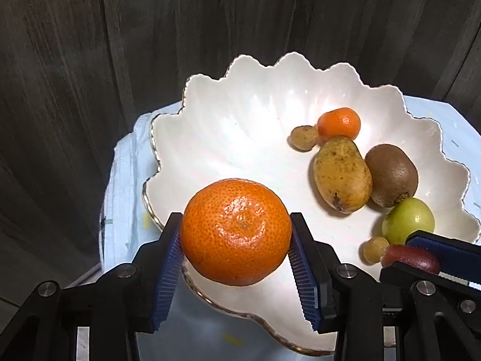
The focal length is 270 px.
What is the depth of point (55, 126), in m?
0.294
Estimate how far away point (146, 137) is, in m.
0.274
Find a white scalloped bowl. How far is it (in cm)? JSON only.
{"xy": [233, 125], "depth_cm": 26.0}
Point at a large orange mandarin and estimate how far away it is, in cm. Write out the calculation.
Location: (235, 227)
Edges: (183, 215), (288, 248)
Apparent size = sqrt((288 - 183)^2 + (248 - 215)^2) = 110 px
Real size ≈ 4.2 cm
Depth = focal length * real size / apparent size = 270 * 4.2 / 110 = 10.3 cm
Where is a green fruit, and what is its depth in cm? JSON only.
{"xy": [411, 215], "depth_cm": 18.0}
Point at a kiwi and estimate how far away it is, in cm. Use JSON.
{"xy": [394, 173], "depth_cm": 20.8}
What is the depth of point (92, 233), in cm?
45.9
